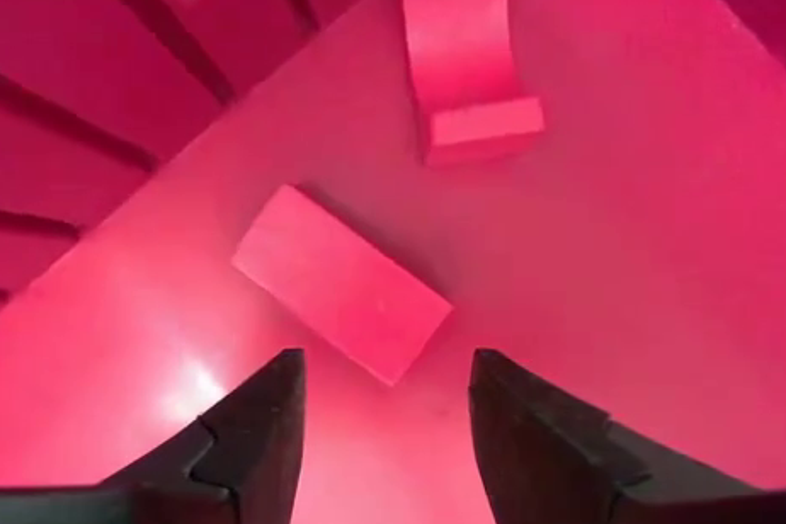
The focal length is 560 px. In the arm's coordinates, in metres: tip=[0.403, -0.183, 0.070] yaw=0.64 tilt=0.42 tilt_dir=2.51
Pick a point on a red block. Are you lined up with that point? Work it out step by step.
Red block: pixel (341, 283)
Where the gripper would land: (403, 358)
Error right in the picture ≈ -0.018 m
Error up in the picture ≈ 0.021 m
Picture right, in the arm's axes = (cos(yaw), sin(yaw)) = (cos(0.64), sin(0.64)) = (0.802, 0.597)
Picture up, in the arm's axes = (-sin(yaw), cos(yaw)) = (-0.597, 0.802)
Move = error right * picture right + error up * picture up = -0.018 * (0.802, 0.597) + 0.021 * (-0.597, 0.802) = (-0.027, 0.006) m
New position = tip + move = (0.403, -0.183) + (-0.027, 0.006) = (0.376, -0.177) m
Length of the move = sqrt((-0.027)^2 + 0.006^2) = 0.028 m
Lined up (within 0.02 m)? 0.028 >= 0.02, so no
